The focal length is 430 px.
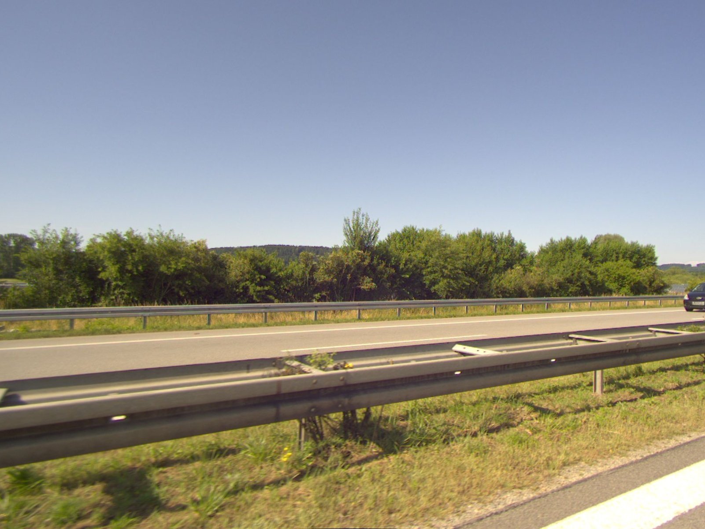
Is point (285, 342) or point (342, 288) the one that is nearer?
point (285, 342)

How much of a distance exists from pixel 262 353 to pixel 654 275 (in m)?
50.8

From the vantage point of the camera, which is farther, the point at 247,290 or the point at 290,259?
the point at 290,259

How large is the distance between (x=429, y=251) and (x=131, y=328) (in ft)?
76.9

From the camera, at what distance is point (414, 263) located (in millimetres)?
32040

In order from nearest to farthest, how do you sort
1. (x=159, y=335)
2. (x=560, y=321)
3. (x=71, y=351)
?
(x=71, y=351) → (x=159, y=335) → (x=560, y=321)

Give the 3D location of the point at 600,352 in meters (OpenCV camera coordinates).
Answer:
(2.86, 0.97, 4.97)

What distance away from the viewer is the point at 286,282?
25.9 m

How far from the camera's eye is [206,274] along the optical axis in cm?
2480

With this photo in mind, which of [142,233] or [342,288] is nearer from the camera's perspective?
[142,233]

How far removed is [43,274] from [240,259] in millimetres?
9355

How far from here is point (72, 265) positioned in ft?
68.2

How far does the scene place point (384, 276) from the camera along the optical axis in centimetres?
2953

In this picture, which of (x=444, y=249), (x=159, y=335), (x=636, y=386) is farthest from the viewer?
(x=444, y=249)

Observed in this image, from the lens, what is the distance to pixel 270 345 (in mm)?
9580

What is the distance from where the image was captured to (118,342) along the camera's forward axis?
1042 centimetres

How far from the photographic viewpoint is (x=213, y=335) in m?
11.6

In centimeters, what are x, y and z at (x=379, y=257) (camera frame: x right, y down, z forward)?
(192, -45, 3062)

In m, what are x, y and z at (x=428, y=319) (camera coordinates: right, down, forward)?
(2.83, 2.00, 16.25)

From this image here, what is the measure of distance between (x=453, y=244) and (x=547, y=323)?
17.4 metres

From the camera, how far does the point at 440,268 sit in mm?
32350

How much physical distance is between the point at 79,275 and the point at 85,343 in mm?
12902

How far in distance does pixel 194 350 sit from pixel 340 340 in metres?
3.26
